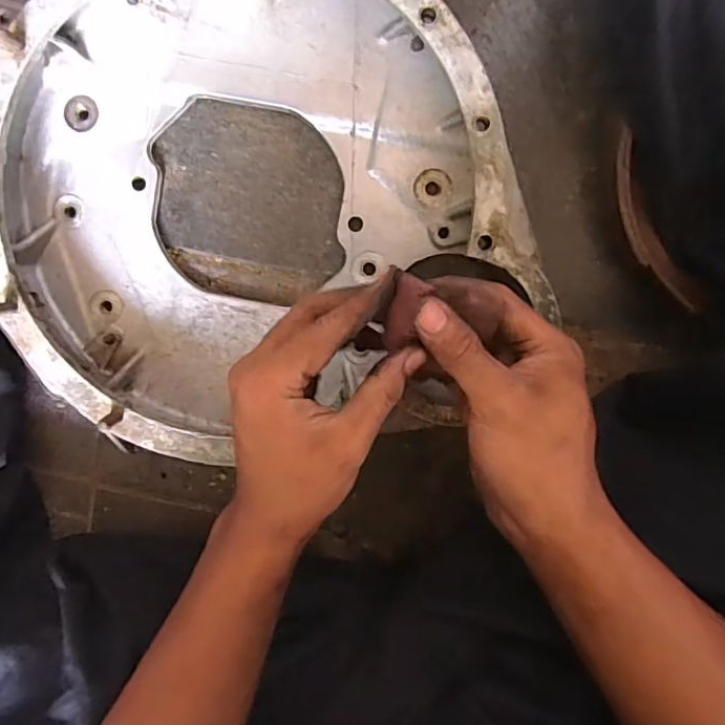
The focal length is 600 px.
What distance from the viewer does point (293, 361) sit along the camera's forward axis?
0.976 ft

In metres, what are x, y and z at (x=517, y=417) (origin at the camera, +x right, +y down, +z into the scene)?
(0.072, 0.024, 0.290)

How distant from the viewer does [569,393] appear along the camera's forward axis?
0.300 m

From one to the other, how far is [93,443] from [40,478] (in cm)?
5.7

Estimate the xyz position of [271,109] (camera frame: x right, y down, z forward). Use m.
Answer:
(-0.067, -0.186, 0.425)

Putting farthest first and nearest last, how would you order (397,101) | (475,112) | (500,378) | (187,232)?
(187,232)
(397,101)
(475,112)
(500,378)

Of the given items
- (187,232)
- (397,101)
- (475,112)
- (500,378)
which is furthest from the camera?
(187,232)

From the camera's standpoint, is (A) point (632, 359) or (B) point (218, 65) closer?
(B) point (218, 65)

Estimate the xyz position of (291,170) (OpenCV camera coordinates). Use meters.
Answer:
(-0.054, -0.145, 0.441)

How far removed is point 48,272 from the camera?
1.477 ft

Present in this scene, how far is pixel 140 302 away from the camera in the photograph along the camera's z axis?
1.500 ft

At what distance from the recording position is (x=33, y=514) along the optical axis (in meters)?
0.483

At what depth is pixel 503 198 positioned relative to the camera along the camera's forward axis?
37.2 cm

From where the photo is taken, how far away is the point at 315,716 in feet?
1.191

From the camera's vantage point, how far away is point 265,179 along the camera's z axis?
17.50 inches

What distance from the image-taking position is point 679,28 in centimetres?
32.3

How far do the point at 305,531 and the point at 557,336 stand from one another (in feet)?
0.541

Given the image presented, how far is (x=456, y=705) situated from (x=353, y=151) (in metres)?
0.350

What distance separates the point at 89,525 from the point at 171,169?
30.7 centimetres

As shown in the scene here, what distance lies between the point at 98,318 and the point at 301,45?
0.257 m

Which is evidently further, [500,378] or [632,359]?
[632,359]

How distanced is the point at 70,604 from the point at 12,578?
0.092m

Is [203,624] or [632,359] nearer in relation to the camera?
[203,624]
